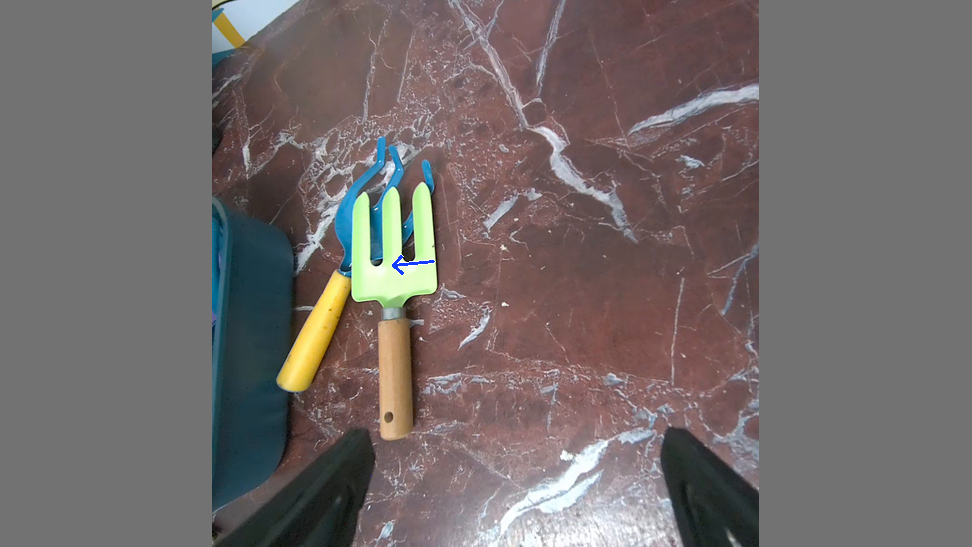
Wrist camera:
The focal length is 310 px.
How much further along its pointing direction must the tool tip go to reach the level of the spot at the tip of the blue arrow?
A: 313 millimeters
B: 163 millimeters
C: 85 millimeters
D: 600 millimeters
B: 163 millimeters
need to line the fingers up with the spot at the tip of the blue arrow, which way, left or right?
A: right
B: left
B: left
